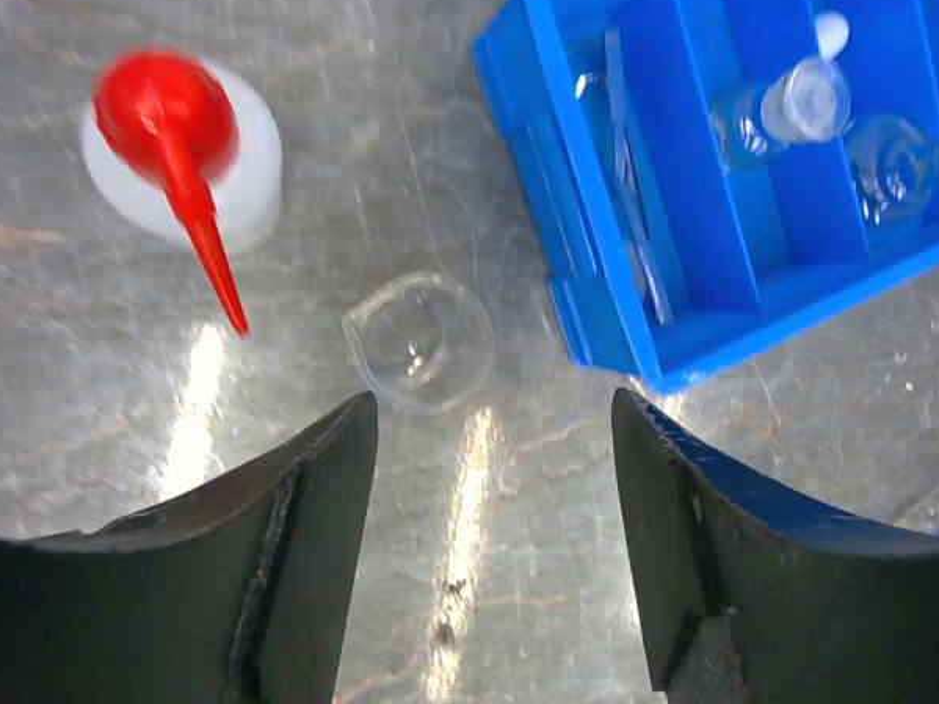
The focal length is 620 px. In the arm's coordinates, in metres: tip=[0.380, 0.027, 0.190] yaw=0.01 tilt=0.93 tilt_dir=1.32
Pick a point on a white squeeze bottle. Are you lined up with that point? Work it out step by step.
White squeeze bottle: pixel (181, 140)
Spot straight below the gripper: (385, 369)
Error right in the picture ≈ -0.073 m
Error up in the picture ≈ 0.067 m
Picture right, in the arm's axes = (cos(yaw), sin(yaw)) = (cos(0.01), sin(0.01)) = (1.000, 0.010)
Picture up, in the arm's axes = (-sin(yaw), cos(yaw)) = (-0.010, 1.000)
Move = error right × picture right + error up × picture up = -0.073 × (1.000, 0.010) + 0.067 × (-0.010, 1.000) = (-0.074, 0.066) m
New position = tip + move = (0.380, 0.027) + (-0.074, 0.066) = (0.306, 0.093) m
Distance to move = √((-0.074)² + 0.066²) = 0.099 m
Lined up (within 0.02 m)? 0.099 ≥ 0.02, so no
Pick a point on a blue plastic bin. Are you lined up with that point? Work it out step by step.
Blue plastic bin: pixel (765, 250)
Spot straight below the gripper: (385, 369)
Error right in the picture ≈ 0.239 m
Error up in the picture ≈ 0.072 m
Picture right, in the arm's axes = (cos(yaw), sin(yaw)) = (cos(0.01), sin(0.01)) = (1.000, 0.010)
Picture up, in the arm's axes = (-sin(yaw), cos(yaw)) = (-0.010, 1.000)
Move = error right × picture right + error up × picture up = 0.239 × (1.000, 0.010) + 0.072 × (-0.010, 1.000) = (0.238, 0.074) m
New position = tip + move = (0.380, 0.027) + (0.238, 0.074) = (0.618, 0.101) m
Distance to move = √(0.238² + 0.074²) = 0.249 m
Lined up (within 0.02 m)? 0.249 ≥ 0.02, so no
